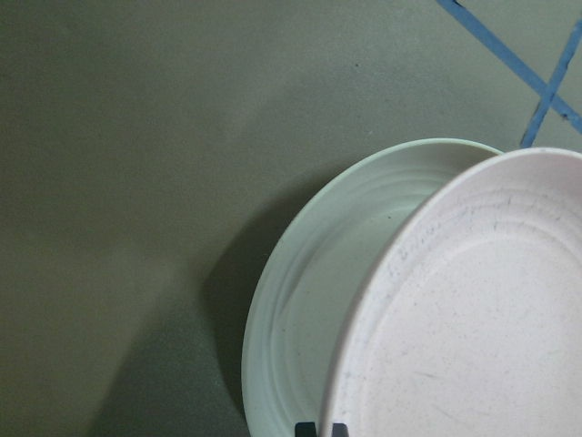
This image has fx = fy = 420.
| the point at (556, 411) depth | 21.1cm |
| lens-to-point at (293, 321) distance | 22.7cm |
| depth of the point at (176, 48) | 20.3cm |
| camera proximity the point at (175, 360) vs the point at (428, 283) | the point at (428, 283) |
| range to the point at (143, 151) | 20.3cm |
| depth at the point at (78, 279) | 19.9cm |
